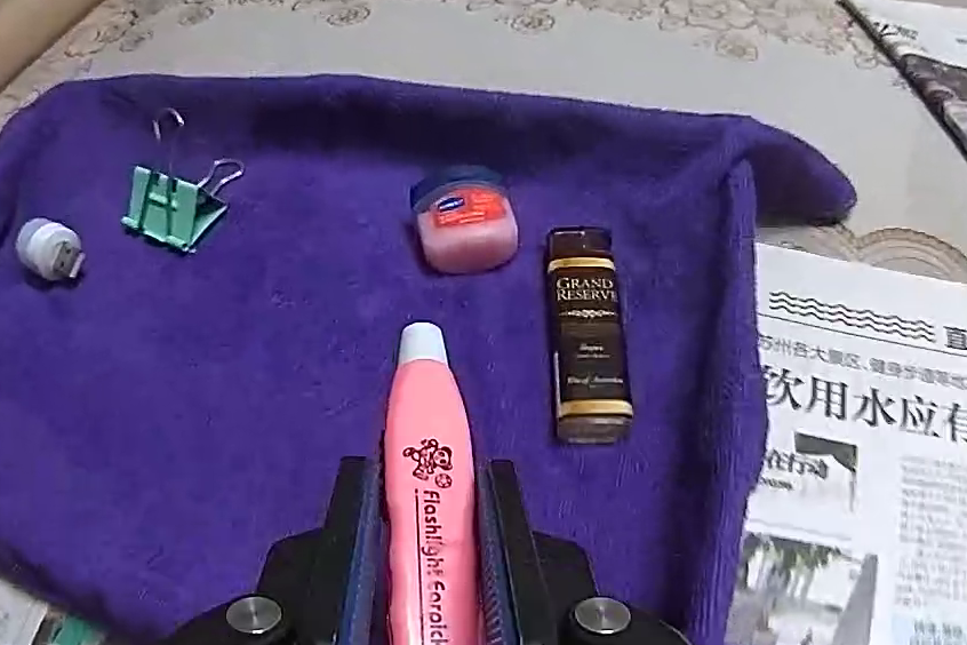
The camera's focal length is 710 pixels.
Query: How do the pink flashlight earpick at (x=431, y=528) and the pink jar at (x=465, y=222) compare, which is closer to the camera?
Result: pink flashlight earpick
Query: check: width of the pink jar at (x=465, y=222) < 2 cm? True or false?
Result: false
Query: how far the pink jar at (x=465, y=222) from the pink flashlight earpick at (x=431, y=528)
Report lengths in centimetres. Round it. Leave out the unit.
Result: 14
